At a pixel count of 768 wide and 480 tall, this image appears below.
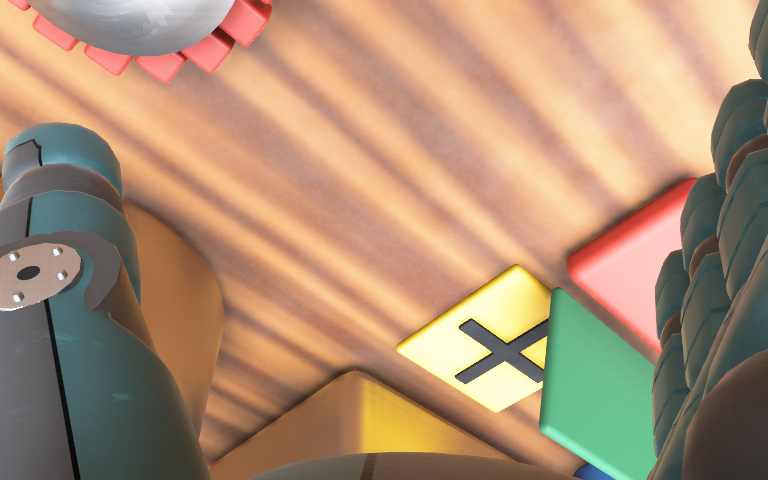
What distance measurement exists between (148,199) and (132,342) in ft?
0.85

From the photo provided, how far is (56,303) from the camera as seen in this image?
10.7cm

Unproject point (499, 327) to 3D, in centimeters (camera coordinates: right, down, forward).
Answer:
(7.7, 5.9, 40.8)

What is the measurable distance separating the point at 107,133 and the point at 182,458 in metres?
0.27

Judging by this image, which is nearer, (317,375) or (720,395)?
(720,395)

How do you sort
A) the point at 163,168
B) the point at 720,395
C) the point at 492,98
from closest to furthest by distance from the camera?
the point at 720,395 → the point at 492,98 → the point at 163,168

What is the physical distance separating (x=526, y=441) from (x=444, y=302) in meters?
0.18

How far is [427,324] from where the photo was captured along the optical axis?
1.354 feet

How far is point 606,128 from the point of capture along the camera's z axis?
319mm

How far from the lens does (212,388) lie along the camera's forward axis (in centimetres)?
46.0

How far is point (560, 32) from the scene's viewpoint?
0.938ft

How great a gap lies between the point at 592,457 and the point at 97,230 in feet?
0.95

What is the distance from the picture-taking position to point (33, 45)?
290 millimetres

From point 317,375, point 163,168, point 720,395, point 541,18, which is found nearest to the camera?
point 720,395

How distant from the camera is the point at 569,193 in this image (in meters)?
0.34

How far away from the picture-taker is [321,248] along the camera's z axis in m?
0.37

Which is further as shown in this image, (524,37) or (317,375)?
(317,375)

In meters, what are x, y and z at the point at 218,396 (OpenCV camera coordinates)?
(-0.127, 0.120, 0.467)

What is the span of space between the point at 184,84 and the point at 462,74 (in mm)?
138

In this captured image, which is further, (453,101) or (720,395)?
(453,101)

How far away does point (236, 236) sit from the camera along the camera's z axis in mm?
365

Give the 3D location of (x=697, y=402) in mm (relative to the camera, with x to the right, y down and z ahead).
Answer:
(41, 21, 81)

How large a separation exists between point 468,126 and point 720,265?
0.19 metres
